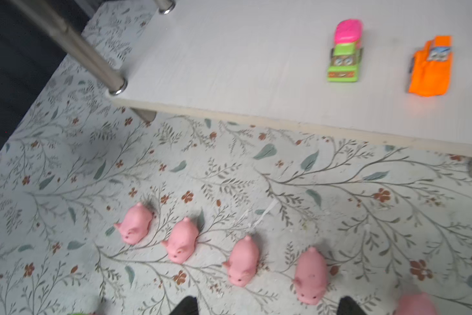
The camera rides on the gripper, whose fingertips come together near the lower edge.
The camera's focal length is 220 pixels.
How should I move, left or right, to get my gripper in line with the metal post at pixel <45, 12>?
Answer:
Left, I think.
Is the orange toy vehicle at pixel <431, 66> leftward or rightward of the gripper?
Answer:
That's right.
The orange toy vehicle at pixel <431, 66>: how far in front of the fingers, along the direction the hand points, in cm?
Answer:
14.3 cm or so.
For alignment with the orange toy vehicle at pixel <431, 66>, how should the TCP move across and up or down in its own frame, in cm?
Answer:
The gripper should go 14.1 cm to the right and 8.8 cm up.
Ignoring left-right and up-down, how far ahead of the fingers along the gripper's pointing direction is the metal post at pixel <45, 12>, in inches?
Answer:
About 8.6 in.
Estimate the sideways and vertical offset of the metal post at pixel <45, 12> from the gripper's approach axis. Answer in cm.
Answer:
The in-plane displacement from the gripper axis to the metal post at pixel <45, 12> amounts to 22.8 cm to the left and 13.5 cm up.
